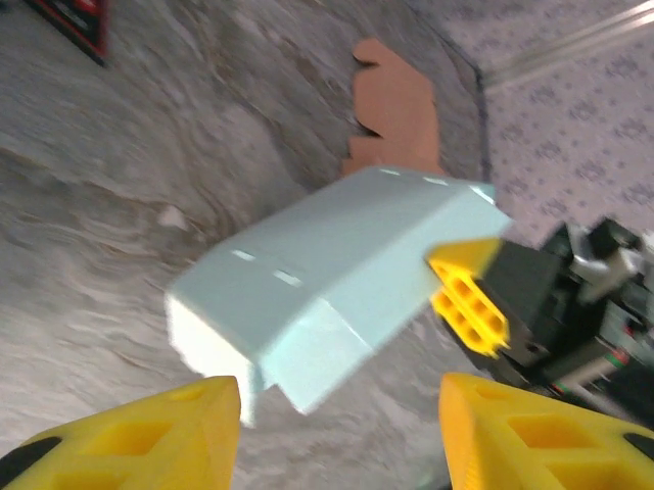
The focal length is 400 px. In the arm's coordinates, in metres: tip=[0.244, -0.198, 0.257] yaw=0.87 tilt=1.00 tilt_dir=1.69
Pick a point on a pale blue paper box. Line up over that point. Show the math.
Pale blue paper box: at (347, 255)
Spot straight below the gripper: (65, 354)
Gap right in the picture ~ 0.097 m
Gap up in the picture ~ 0.058 m
Picture right, in the arm's axes = (cos(yaw), sin(yaw)) = (cos(0.87), sin(0.87)) = (0.645, 0.764)
Picture up, in the arm's axes = (-sin(yaw), cos(yaw)) = (-0.764, 0.645)
Move = gap right * picture right + gap up * picture up = 0.097 * (0.645, 0.764) + 0.058 * (-0.764, 0.645) = (0.018, 0.112) m
Target = tip + move = (0.244, -0.198) + (0.018, 0.112) = (0.262, -0.086) m
Distance to move = sqrt(0.018**2 + 0.112**2) = 0.113 m
Lined up before the move (within 0.02 m)? 0.113 >= 0.02, so no
